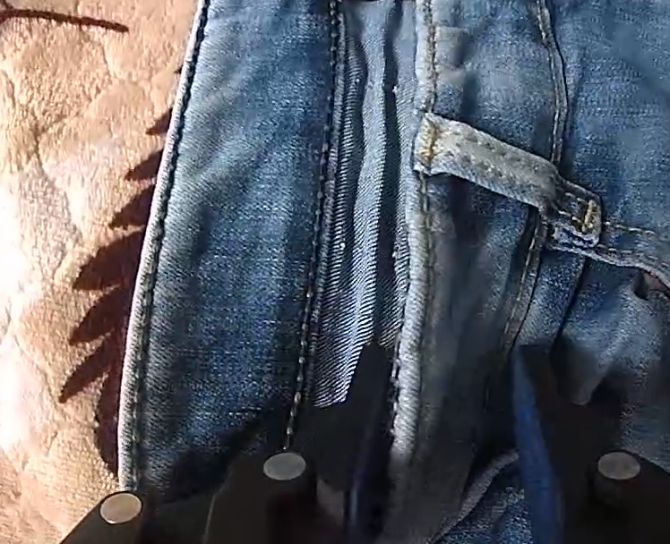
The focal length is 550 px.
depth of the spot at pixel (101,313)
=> Roughly 12.5 cm.
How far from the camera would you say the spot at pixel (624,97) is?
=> 13.4 cm, roughly.
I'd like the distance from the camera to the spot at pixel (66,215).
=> Roughly 12.7 cm.
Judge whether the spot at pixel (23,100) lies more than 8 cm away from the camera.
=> Yes
